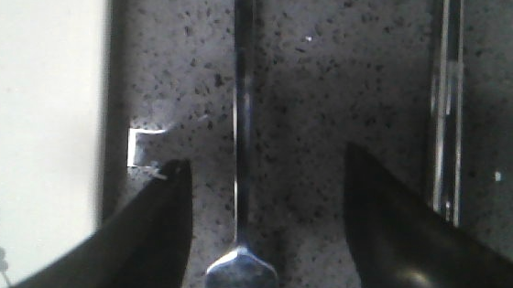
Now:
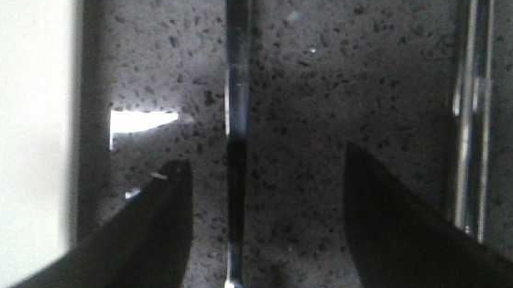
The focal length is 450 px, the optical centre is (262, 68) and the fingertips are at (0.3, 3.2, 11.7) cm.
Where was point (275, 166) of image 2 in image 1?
[276, 141]
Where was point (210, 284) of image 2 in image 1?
[218, 248]
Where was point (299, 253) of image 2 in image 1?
[297, 220]
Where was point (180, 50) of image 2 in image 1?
[193, 38]
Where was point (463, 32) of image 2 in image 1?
[438, 22]
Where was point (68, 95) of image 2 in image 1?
[97, 76]
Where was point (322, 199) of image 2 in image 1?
[317, 171]
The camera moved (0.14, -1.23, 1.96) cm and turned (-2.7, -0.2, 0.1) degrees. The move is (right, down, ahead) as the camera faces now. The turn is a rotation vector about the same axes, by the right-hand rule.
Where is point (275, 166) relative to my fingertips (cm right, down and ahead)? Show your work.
In image 1: (276, 141)
Lens distortion: small
Corrected for the turn = (276, 141) rotated by (2.7, 0.2, -0.1) degrees = (278, 119)
Disparity in y = 119 - 166 = -47 px
Pixels from centre = 119 - 68 = 51 px
Depth = (focal length × move down - pixels from centre × move ahead) / disparity = (450 × (-1.23) - 51 × 1.96) / (-47) = (-553.5 - 99.96) / (-47) = -653.46 / (-47) = 13.9 cm
Right of the camera = (x - centre x) × depth / focal length = (275 - 262) × 13.9 / 450 = 0.4 cm
Down from the camera = (y - centre y) × depth / focal length = (166 - 68) × 13.9 / 450 = 3.0 cm
From the fingertips = (right, down, depth) - fingertips = (0.4, 3.0, 13.9) - (0.3, 3.2, 11.7) = (0.1, -0.2, 2.2) cm
If I closed now, would that point be between the fingertips? no
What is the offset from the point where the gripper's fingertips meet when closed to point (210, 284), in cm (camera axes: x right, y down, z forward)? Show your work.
In image 1: (218, 248)
Lens distortion: small
Corrected for the turn = (218, 248) rotated by (2.7, 0.2, -0.1) degrees = (221, 224)
Disparity in y = 224 - 284 = -60 px
Pixels from centre = 224 - 68 = 156 px
Depth = (focal length × move down - pixels from centre × move ahead) / disparity = (450 × (-1.23) - 156 × 1.96) / (-60) = (-553.5 - 305.76) / (-60) = -859.26 / (-60) = 14.3 cm
Right of the camera = (x - centre x) × depth / focal length = (210 - 262) × 14.3 / 450 = -1.7 cm
Down from the camera = (y - centre y) × depth / focal length = (284 - 68) × 14.3 / 450 = 6.9 cm
From the fingertips = (right, down, depth) - fingertips = (-1.7, 6.9, 14.3) - (0.3, 3.2, 11.7) = (-2.0, 3.7, 2.6) cm
If I closed now, would that point be between the fingertips? no
